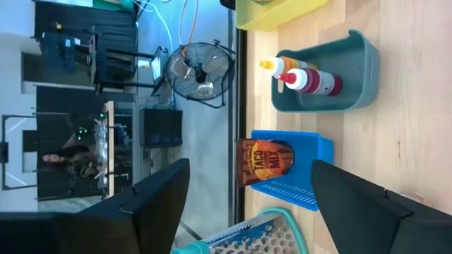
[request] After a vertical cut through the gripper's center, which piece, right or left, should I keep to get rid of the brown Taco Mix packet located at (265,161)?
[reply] left
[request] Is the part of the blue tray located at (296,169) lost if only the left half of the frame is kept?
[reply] yes
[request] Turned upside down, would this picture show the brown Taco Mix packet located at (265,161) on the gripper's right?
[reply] no
